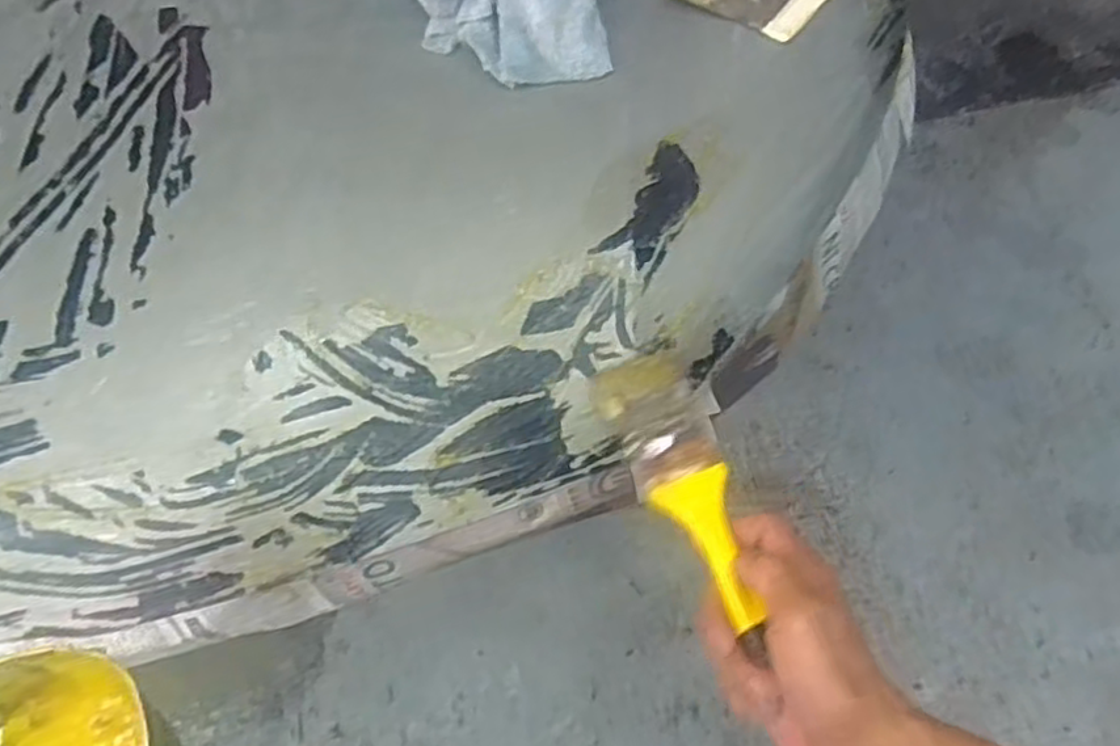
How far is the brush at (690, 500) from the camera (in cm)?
48.0
